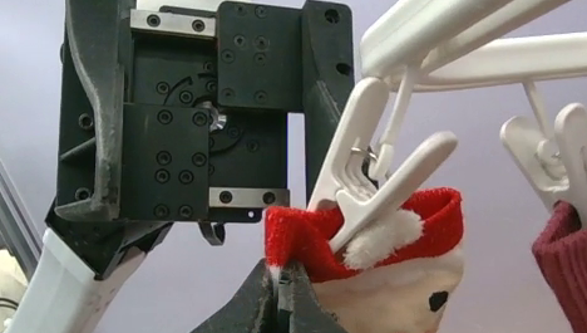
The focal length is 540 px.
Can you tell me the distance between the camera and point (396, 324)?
0.158 m

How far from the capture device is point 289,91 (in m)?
0.250

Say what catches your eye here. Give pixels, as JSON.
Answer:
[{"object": "clip", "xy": [379, 200]}]

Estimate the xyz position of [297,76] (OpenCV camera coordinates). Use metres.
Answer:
(0.002, -0.041, 0.252)

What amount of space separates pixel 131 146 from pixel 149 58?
4.5 cm

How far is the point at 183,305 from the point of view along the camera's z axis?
744mm

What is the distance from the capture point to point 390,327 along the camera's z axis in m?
0.158

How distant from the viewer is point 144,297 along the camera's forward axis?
2.473 ft

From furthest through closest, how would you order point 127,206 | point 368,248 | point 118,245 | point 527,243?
point 527,243, point 118,245, point 127,206, point 368,248

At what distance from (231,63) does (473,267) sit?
537 millimetres

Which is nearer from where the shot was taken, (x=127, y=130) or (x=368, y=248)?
(x=368, y=248)

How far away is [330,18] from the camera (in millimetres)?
252

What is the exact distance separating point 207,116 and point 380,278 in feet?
0.388

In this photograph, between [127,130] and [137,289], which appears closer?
[127,130]

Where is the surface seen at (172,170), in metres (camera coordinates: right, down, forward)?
(-0.051, 0.002, 0.230)

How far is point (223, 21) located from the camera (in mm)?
245

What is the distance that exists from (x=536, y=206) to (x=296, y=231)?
600 mm

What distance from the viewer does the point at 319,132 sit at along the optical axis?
0.216 m
